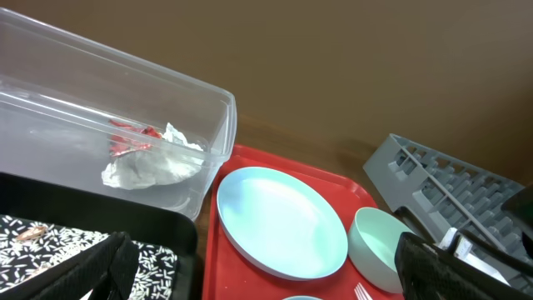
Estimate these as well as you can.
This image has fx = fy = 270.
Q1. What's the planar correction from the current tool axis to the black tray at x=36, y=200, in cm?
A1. left by 20.1 centimeters, down by 6.9 centimeters

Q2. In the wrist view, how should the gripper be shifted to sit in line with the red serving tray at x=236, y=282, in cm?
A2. left by 3.0 centimeters, down by 16.3 centimeters

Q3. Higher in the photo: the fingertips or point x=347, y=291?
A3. the fingertips

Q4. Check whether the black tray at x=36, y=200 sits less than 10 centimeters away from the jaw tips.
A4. nope

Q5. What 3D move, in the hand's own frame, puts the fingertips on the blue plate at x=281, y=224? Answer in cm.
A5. right by 2.0 centimeters, down by 17.6 centimeters, forward by 21.1 centimeters

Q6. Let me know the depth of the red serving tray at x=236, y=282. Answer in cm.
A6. about 26.8 centimeters

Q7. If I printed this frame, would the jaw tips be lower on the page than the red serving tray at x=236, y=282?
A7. nope

